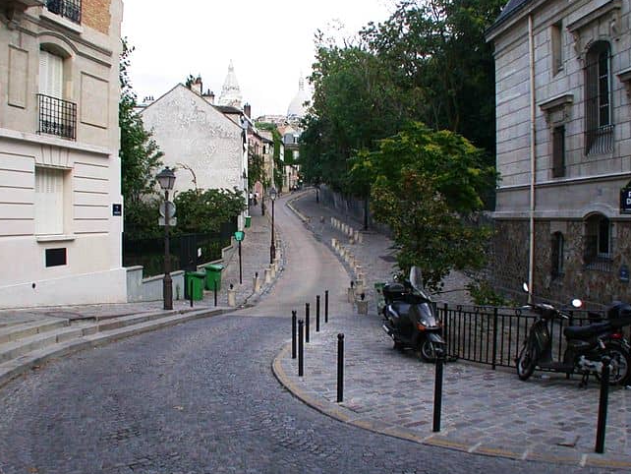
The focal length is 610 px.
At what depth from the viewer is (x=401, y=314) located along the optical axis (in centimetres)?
1091

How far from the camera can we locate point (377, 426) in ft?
21.8

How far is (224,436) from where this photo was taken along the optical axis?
6.28 m

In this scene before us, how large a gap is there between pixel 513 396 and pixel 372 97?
1212 inches

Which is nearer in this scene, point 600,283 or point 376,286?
point 600,283

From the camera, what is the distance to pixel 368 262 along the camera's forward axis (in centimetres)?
3555

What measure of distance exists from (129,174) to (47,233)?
1845 cm

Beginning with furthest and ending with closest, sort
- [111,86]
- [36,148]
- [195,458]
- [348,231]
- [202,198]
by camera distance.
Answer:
[348,231] > [202,198] > [111,86] > [36,148] > [195,458]

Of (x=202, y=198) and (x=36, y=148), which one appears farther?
(x=202, y=198)

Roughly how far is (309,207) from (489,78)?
48.0 metres

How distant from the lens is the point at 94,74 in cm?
1706

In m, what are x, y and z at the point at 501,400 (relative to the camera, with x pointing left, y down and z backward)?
(-2.33, 2.05, -7.66)

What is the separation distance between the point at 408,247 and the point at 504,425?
725 cm

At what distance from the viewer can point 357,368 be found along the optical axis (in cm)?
969

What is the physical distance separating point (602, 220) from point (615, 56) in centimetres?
398

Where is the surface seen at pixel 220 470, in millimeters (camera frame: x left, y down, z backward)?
(844, 2076, -5337)

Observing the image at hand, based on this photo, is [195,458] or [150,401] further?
[150,401]

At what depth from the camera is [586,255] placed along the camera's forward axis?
16.0m

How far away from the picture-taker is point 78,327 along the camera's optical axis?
1211cm

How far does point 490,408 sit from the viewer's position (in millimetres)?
7299

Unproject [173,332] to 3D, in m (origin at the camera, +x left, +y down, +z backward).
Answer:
(3.27, 2.21, -13.80)

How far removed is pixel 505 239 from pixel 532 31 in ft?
21.8

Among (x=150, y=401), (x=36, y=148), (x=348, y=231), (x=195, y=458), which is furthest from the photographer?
(x=348, y=231)
